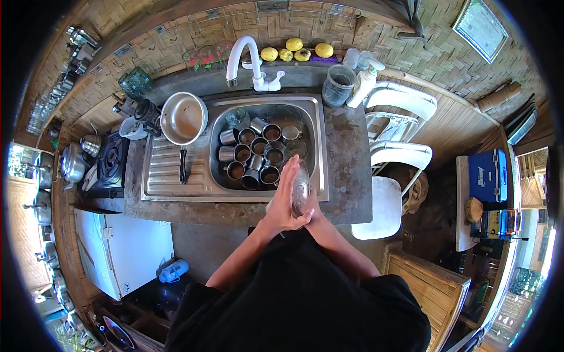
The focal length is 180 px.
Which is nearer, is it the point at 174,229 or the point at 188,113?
the point at 188,113

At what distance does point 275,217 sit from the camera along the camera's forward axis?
0.412 metres

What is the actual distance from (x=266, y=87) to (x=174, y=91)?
0.384 meters

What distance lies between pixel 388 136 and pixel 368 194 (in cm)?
46.0

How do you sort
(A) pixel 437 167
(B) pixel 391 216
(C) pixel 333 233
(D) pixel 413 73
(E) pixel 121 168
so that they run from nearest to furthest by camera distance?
(C) pixel 333 233 → (D) pixel 413 73 → (E) pixel 121 168 → (B) pixel 391 216 → (A) pixel 437 167

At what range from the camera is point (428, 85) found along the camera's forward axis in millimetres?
510

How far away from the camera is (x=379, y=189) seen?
3.314ft

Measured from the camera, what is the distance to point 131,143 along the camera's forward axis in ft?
1.995

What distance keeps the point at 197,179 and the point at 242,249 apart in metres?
0.329

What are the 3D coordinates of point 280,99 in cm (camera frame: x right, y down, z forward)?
(-1.2, -31.0, 61.3)

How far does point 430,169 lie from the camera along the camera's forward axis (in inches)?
43.97

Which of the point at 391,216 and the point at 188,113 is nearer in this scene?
the point at 188,113

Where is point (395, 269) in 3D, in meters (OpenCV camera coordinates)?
(0.854, 0.655, 1.070)

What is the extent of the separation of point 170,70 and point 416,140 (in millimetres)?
1406

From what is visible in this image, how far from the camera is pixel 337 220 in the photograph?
0.569 metres

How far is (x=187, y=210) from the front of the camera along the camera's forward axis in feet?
1.889

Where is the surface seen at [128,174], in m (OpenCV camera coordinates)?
(-0.701, -0.043, 0.589)

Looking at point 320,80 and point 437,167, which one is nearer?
point 320,80

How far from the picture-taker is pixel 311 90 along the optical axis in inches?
23.94

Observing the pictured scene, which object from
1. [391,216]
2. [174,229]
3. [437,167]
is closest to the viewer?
[391,216]

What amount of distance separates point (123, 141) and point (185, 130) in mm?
415

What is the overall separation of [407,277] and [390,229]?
1.275 feet

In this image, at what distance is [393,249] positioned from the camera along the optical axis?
1198 millimetres
